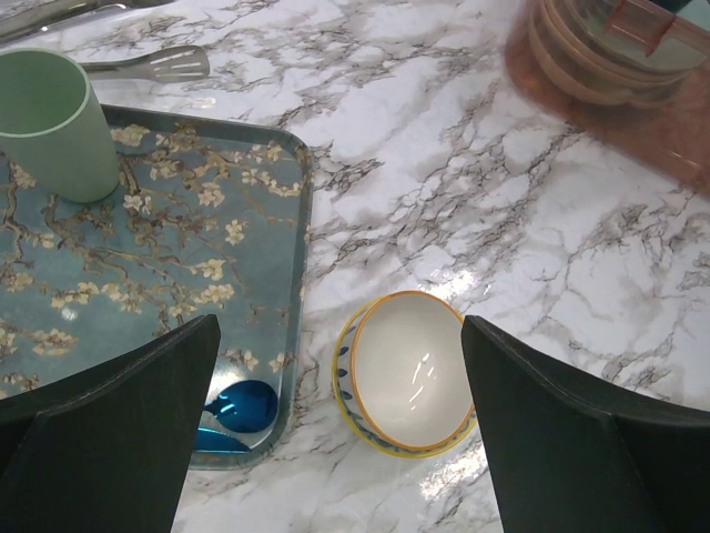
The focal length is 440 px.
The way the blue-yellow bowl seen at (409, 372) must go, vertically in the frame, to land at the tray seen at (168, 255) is up.
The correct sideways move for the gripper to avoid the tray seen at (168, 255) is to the right.
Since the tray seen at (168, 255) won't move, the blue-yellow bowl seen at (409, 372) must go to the left in the image to meet it.
